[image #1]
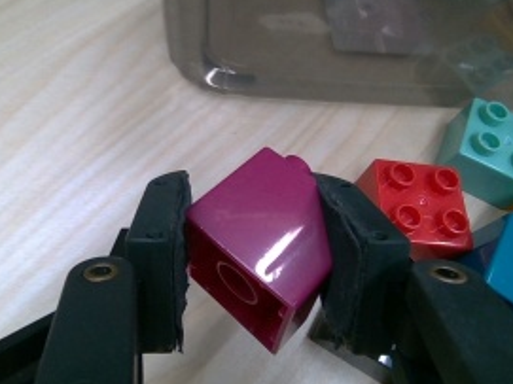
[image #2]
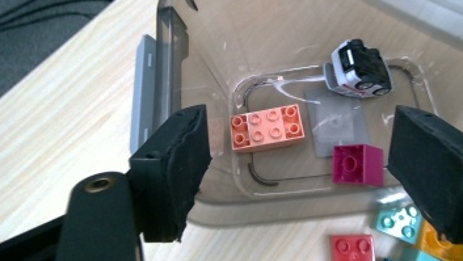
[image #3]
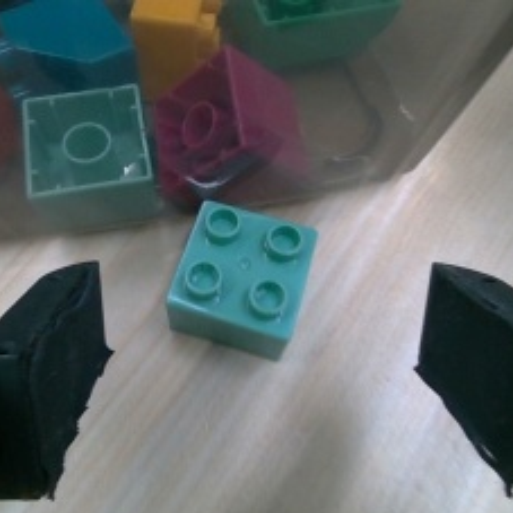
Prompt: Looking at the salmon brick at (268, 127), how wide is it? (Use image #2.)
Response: about 1.3 inches

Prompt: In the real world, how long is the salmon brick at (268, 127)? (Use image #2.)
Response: about 2.4 inches

